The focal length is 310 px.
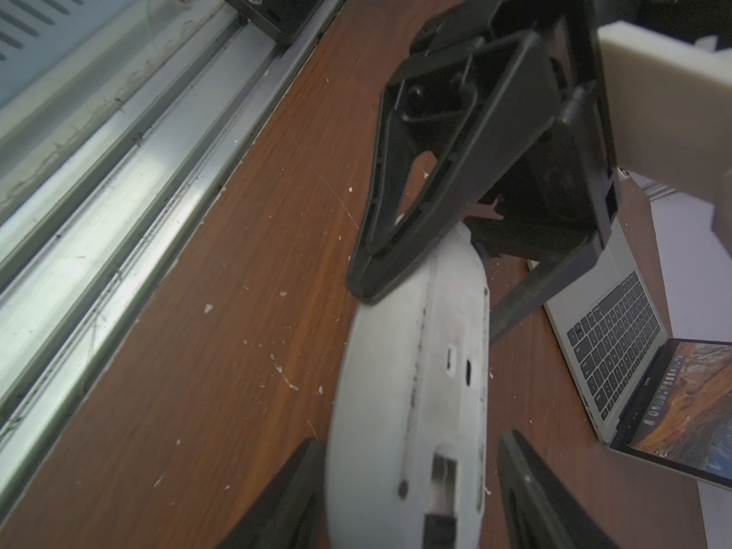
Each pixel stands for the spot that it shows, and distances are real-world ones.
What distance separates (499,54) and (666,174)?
0.070 meters

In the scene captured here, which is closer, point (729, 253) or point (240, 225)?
point (729, 253)

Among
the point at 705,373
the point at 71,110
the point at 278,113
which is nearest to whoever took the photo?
the point at 71,110

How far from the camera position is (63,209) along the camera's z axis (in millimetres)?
181

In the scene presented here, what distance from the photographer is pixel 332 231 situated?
242 millimetres

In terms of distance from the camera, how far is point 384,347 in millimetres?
90

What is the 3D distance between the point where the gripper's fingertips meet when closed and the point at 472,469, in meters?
0.021

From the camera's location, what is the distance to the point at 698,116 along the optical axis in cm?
7.4

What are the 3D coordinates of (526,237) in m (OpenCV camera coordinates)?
(0.076, -0.016, 0.138)

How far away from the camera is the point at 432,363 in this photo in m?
0.091

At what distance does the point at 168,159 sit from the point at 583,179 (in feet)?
0.761

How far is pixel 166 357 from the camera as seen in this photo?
6.90 inches

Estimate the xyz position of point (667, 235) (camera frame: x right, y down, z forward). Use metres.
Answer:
(0.659, -0.080, 0.601)

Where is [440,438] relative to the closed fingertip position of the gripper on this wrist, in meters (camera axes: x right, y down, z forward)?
(0.009, -0.009, -0.011)

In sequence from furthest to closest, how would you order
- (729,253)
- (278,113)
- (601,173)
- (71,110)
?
(278,113) → (71,110) → (601,173) → (729,253)

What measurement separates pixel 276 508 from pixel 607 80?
0.146 m

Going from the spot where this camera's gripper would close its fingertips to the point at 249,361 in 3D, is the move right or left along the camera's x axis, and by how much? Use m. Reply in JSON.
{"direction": "left", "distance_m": 0.079}

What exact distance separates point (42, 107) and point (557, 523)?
284 mm

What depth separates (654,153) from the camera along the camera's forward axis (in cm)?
9.2

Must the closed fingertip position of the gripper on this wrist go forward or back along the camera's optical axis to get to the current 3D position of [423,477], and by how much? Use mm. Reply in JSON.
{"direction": "back", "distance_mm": 18}

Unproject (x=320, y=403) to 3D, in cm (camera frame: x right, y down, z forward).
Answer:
(-2.8, 7.7, 20.0)

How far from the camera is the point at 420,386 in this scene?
86 millimetres

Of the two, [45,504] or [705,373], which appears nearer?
[45,504]

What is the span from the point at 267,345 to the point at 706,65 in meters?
0.214

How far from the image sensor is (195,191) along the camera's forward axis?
211 mm

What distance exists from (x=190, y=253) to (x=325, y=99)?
17.2cm

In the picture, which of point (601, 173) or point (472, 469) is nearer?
point (472, 469)
